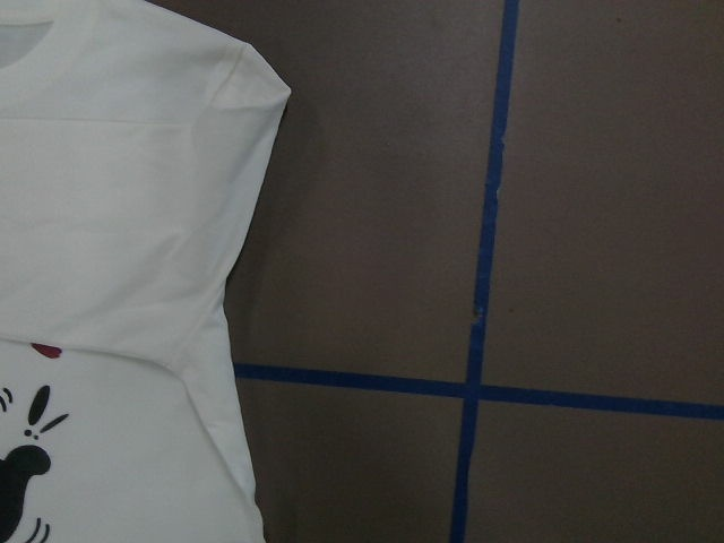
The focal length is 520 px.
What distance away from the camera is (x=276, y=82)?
1.170 ft

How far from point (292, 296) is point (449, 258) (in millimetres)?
110

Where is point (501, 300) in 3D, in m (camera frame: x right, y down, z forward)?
(0.094, 0.021, 0.355)

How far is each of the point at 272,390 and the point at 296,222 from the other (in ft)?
0.378

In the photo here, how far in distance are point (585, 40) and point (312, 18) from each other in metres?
0.190

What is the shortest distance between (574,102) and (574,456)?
0.241 metres

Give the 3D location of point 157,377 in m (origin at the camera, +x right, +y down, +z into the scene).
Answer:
(-0.138, 0.072, 0.351)

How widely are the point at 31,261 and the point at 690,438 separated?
1.512ft

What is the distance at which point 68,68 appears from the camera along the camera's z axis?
36.1cm

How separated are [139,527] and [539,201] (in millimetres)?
346

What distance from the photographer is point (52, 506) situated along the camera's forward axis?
345mm

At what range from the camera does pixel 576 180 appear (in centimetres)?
35.9

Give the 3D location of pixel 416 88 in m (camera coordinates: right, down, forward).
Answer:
(0.037, -0.125, 0.362)

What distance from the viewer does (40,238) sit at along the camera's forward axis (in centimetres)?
35.5

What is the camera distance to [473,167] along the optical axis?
0.359m

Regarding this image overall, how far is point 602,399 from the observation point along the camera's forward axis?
13.88 inches

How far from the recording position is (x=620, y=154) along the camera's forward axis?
1.181 feet

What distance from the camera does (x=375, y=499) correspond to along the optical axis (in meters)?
0.349
